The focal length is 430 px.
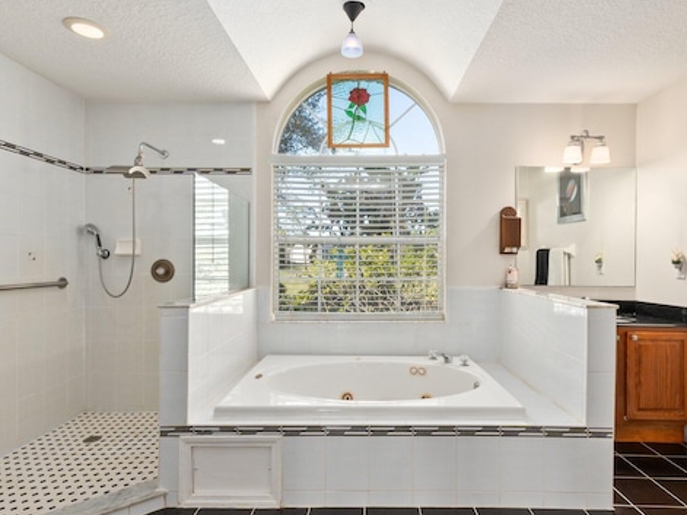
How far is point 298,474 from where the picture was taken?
7.10 ft

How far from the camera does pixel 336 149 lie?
10.8 ft

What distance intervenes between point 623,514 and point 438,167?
236 centimetres

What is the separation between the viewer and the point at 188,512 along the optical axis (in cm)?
214

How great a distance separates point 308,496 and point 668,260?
2.79 meters

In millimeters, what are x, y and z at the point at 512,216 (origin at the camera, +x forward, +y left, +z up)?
(3149, -1271, 307)

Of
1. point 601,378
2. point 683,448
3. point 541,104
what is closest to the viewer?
point 601,378

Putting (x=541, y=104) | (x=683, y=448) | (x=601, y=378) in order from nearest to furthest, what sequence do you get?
(x=601, y=378), (x=683, y=448), (x=541, y=104)

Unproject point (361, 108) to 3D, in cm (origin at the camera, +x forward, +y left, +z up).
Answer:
(328, -14, 115)

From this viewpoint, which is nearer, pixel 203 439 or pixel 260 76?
pixel 203 439

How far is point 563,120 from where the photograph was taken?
10.5ft

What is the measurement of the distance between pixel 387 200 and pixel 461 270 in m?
0.78

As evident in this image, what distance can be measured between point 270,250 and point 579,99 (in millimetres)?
2587

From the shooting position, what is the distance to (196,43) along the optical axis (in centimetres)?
238

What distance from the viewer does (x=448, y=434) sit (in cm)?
212

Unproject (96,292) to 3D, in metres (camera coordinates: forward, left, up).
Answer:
(3.25, 1.79, -0.25)

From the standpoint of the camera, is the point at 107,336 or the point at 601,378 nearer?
the point at 601,378

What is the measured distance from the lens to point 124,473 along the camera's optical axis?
2.34 metres

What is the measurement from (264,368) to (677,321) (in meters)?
2.79

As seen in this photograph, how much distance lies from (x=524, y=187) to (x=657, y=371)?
1.51 metres

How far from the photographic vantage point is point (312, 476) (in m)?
2.16

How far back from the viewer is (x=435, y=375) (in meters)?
2.93

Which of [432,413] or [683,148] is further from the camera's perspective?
[683,148]
